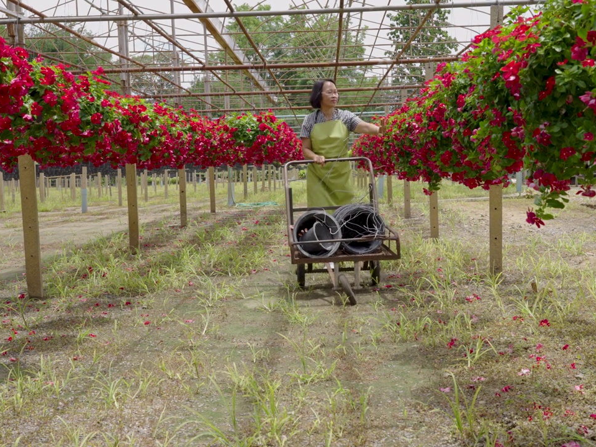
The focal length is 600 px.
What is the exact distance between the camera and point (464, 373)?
3138 millimetres

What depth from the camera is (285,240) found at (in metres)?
9.22

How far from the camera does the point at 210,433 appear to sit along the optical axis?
2365mm

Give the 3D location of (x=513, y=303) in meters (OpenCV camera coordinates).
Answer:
(1.66, 0.62, 4.58)

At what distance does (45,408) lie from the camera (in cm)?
277

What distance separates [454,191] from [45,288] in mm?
15685

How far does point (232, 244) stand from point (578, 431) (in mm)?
6464

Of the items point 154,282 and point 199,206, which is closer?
point 154,282

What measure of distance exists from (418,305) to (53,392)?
261cm

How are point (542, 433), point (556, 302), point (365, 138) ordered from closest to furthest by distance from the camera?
point (542, 433) → point (556, 302) → point (365, 138)

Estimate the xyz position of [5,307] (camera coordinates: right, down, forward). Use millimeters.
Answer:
(-2340, 669, 4879)

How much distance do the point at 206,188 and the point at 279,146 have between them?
15.2m

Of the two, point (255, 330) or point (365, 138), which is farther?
point (365, 138)

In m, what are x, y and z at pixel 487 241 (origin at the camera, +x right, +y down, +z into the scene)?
(2.57, 0.25, 8.08)

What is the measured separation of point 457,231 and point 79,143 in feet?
20.3

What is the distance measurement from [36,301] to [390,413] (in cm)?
371

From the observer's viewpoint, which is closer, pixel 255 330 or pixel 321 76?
pixel 255 330

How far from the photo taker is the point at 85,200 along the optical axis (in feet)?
50.9

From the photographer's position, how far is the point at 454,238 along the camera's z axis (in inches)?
315

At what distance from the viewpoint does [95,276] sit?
20.0ft

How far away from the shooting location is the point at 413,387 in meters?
3.01

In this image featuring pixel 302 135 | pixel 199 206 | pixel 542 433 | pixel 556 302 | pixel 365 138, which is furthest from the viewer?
pixel 199 206

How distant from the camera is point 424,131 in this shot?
17.4 feet
